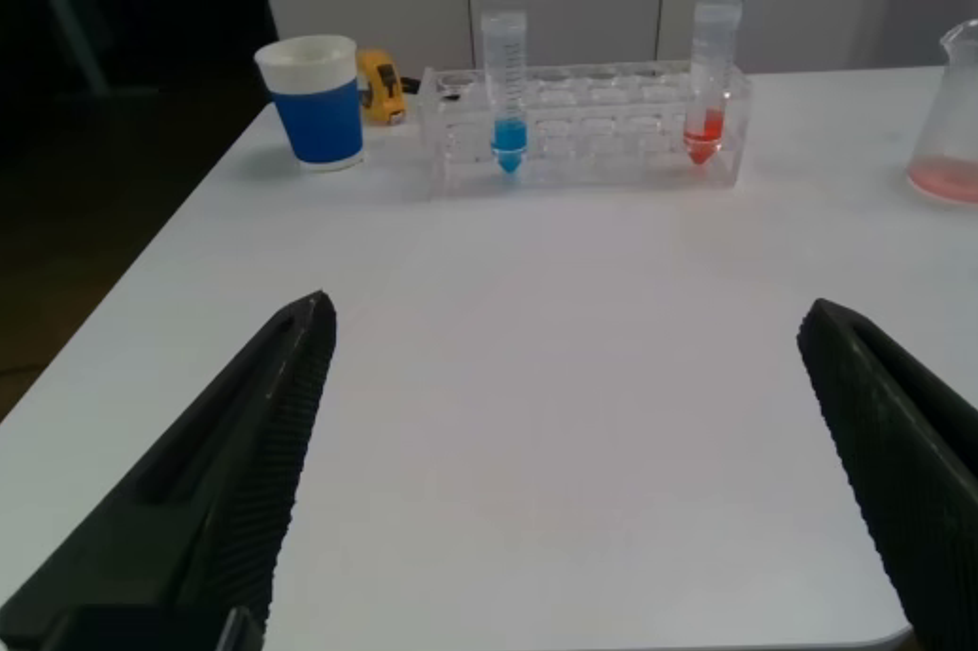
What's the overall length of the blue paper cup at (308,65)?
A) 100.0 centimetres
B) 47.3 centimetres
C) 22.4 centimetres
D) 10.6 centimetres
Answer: D
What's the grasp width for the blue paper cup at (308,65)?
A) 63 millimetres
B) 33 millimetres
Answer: A
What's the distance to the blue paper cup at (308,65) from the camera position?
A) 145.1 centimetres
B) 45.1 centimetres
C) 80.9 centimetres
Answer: B
